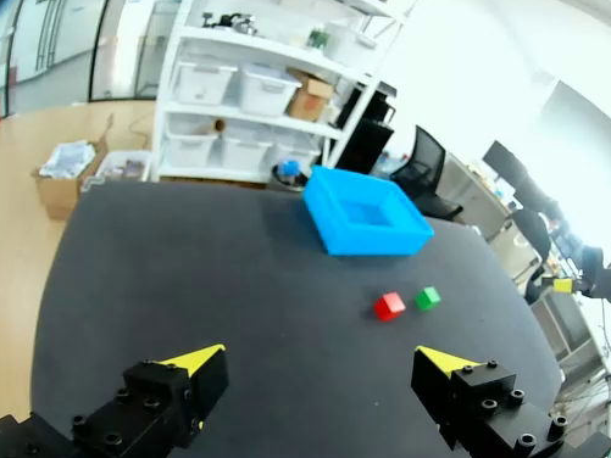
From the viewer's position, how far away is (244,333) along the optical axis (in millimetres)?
261

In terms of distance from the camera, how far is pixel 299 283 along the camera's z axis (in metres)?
0.347

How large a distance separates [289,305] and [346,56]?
4.672 feet

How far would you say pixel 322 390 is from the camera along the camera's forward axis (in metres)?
0.241

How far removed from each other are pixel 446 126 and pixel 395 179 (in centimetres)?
118.3

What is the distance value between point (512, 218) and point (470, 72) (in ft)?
5.233

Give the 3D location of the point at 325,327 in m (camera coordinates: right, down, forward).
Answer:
(0.024, 0.124, 0.309)

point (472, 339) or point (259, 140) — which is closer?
point (472, 339)

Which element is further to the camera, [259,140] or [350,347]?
[259,140]

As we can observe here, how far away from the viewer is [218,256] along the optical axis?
32.6 centimetres

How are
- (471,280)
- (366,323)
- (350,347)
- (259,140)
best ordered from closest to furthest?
1. (350,347)
2. (366,323)
3. (471,280)
4. (259,140)

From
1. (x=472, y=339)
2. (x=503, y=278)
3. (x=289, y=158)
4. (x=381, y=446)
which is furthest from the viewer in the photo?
(x=289, y=158)

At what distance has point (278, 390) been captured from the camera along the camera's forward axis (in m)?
0.225

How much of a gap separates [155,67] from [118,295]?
323.1 cm

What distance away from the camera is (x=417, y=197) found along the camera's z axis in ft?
5.291

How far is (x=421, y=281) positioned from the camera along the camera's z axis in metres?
0.465

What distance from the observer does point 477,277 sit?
58.7 cm

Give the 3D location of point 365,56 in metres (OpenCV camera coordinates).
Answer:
(0.326, -1.019, 1.229)

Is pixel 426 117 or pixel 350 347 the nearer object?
pixel 350 347

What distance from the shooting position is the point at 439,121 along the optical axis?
224.3cm

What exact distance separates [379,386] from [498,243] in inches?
75.77

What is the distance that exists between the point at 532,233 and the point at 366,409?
193.3 centimetres

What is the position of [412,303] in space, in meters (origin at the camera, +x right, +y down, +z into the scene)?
(0.188, 0.129, 0.409)
